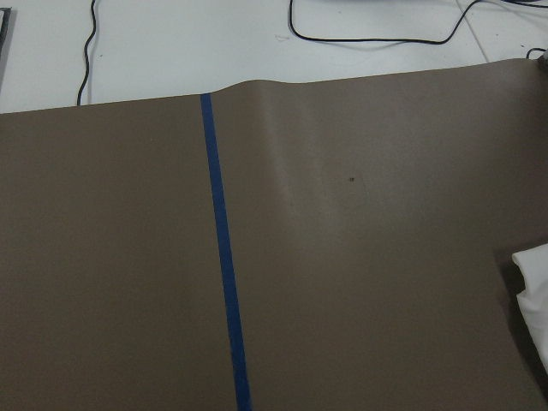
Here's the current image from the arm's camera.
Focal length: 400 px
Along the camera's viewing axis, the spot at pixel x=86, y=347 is 0.29 meters out.
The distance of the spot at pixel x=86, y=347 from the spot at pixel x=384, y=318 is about 0.23 meters.
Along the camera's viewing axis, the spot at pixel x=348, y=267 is 0.33 meters out.
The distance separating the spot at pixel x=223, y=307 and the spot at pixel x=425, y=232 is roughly 0.18 meters.
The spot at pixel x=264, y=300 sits 0.32 meters from the camera.
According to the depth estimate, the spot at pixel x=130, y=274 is 0.32 meters from the camera.
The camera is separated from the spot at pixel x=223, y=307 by 0.31 meters.
